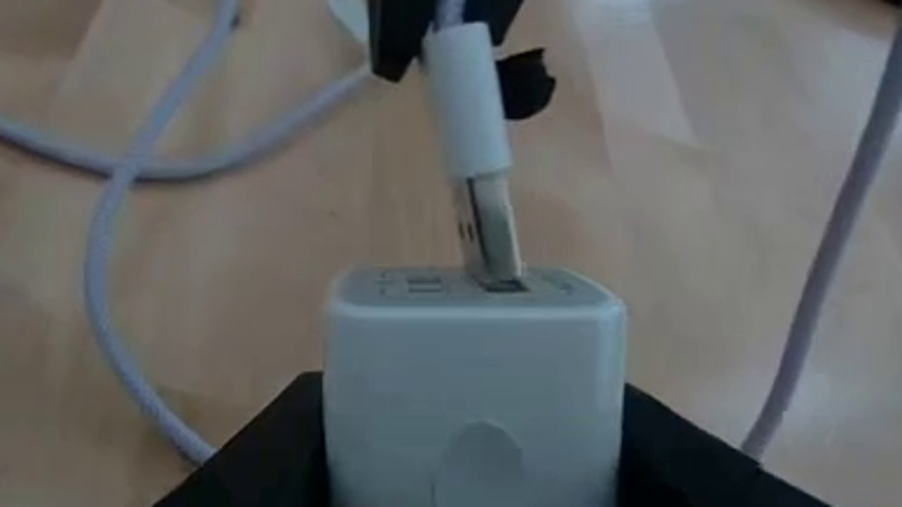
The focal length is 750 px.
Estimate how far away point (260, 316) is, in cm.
17.6
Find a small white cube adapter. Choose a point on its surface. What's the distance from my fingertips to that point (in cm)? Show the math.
Where the fingertips would meet: pixel (451, 399), depth ≈ 10.9 cm
Small white cube adapter: pixel (473, 372), depth ≈ 7.6 cm
Ahead = object depth - fingertip depth = 7.6 - 10.9 = -3.3 cm
Right of the fingertips ≈ -0.1 cm
Down from the fingertips ≈ -0.8 cm
Distance = sqrt(ahead^2 + right^2 + down^2) = sqrt((-3.3)^2 + (-0.1)^2 + (-0.8)^2) = 3.4 cm
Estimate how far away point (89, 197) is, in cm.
18.0
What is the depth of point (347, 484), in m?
0.078
